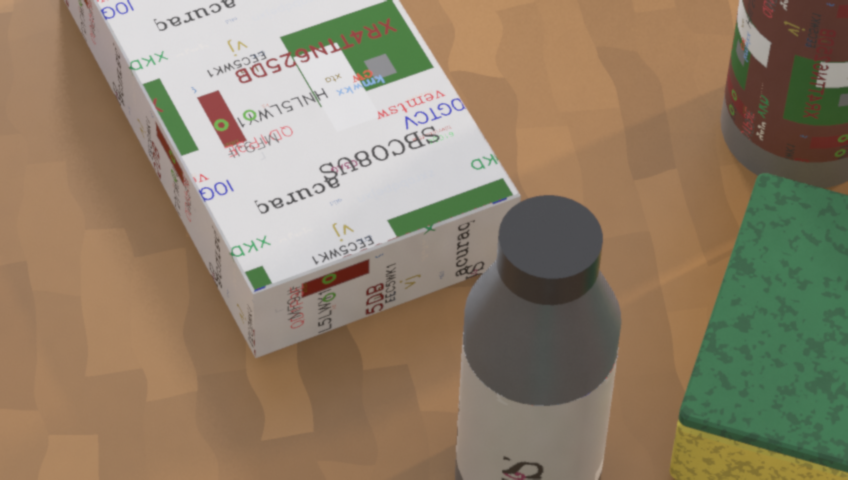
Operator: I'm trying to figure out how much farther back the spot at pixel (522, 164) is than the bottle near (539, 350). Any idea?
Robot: 16.9 cm.
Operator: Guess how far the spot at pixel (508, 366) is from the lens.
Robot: 85.6 cm.
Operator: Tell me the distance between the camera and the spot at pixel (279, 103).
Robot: 98.4 cm.
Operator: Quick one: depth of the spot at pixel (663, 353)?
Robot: 97.2 cm.
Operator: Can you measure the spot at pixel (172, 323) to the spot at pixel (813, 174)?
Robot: 22.6 cm.
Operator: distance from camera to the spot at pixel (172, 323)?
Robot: 97.5 cm.
